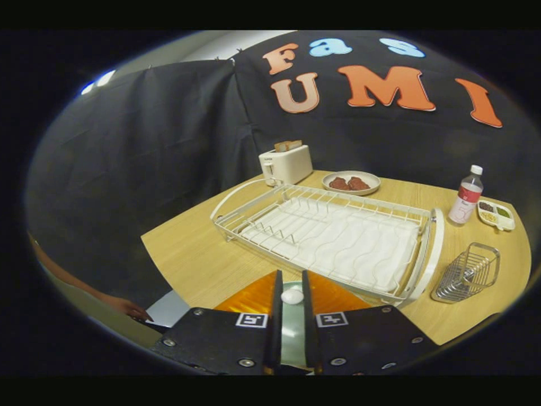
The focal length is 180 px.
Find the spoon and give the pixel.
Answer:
(292, 295)

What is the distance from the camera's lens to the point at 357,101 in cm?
56.2

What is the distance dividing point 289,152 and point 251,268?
47.3cm

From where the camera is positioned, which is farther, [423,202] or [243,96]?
[243,96]

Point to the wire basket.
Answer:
(468, 273)

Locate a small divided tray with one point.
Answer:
[496,215]

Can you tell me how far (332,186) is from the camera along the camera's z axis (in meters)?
0.613

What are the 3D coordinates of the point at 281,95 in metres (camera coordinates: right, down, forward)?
(0.041, -0.624, 0.785)

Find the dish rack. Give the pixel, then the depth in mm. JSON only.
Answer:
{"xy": [332, 240], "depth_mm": 388}

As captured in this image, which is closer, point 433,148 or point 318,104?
point 433,148

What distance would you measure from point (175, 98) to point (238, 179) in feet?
2.443

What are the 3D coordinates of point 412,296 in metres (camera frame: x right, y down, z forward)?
(0.150, 0.115, 0.128)

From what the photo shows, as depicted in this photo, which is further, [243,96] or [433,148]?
[243,96]

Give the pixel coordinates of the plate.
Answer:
[293, 327]

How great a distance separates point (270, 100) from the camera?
33.37 inches

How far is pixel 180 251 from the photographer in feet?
1.526

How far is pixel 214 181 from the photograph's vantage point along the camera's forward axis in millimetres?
1174

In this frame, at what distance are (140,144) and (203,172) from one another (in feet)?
1.545

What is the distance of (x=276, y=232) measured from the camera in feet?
1.504

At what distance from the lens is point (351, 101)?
0.579 m

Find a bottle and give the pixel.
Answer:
(465, 194)

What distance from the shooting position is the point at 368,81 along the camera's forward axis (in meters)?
0.472

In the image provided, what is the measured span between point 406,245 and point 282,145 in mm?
562
